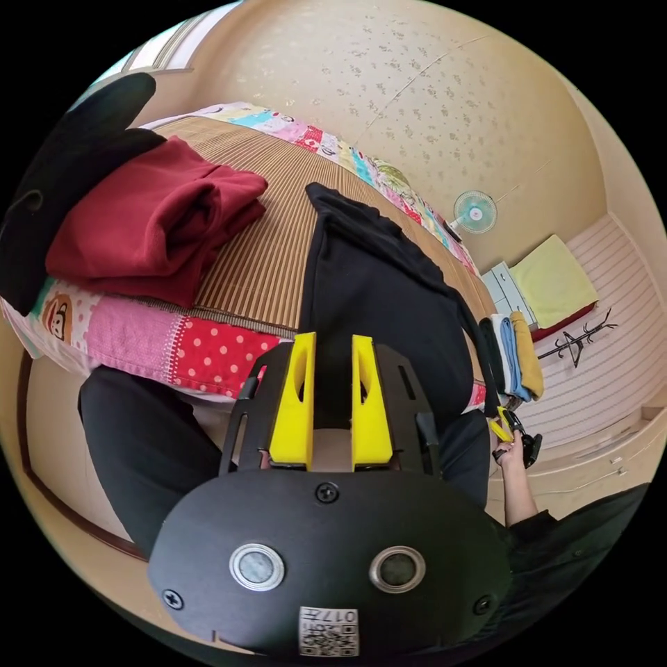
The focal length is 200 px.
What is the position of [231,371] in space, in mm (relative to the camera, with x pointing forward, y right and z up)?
(205, -119, -35)

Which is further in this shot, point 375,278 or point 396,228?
point 396,228

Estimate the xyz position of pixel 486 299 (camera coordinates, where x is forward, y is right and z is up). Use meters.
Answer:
(1.086, 1.021, 0.275)

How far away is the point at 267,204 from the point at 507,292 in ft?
9.012

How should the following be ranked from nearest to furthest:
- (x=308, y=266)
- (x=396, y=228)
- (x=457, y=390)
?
(x=308, y=266)
(x=457, y=390)
(x=396, y=228)

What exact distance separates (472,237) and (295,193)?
2.291m

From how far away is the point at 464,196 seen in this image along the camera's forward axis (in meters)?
1.178

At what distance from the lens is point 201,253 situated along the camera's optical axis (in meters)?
0.184

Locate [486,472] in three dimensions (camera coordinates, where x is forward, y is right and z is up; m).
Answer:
(0.362, 0.409, -0.356)

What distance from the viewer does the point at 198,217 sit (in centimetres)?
15.4

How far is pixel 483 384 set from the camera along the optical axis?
54.5 centimetres

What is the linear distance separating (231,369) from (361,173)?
1.173 m

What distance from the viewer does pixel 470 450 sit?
1.372ft

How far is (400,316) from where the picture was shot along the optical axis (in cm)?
38.7

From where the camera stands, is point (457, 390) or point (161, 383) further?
point (457, 390)

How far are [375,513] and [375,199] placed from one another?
95.4cm

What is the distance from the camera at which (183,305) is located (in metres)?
0.182

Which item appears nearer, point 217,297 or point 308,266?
point 217,297

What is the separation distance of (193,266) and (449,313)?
2.008ft

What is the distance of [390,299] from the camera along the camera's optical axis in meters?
0.391

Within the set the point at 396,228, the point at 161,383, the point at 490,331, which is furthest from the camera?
the point at 490,331

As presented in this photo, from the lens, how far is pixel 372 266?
0.400 metres

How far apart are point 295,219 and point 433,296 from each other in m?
0.411
